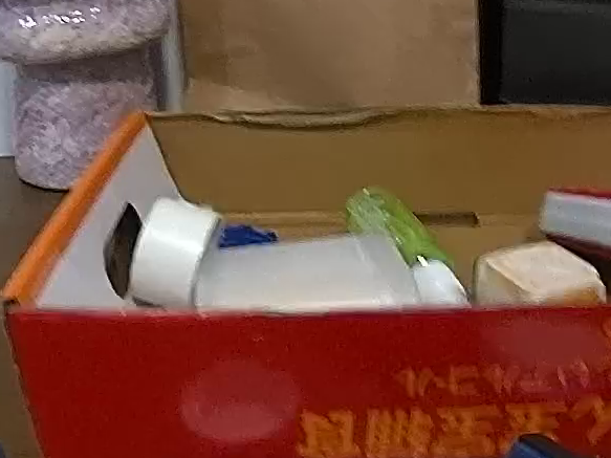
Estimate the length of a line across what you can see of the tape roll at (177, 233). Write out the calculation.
Physical span ≈ 2.7 cm
Edge pixels: (136, 241), (200, 265)
Span in pixels = √((200 - 136)² + (265 - 241)²) = 68 px
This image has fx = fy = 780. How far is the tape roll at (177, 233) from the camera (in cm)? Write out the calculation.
Depth = focal length × physical span / span in pixels = 780 × 2.7 / 68 = 31.0 cm
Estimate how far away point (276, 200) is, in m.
0.444
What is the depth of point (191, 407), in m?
0.234
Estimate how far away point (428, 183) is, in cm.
43.5
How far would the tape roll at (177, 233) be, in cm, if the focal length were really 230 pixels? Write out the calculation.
Depth = focal length × physical span / span in pixels = 230 × 2.7 / 68 = 9.1 cm
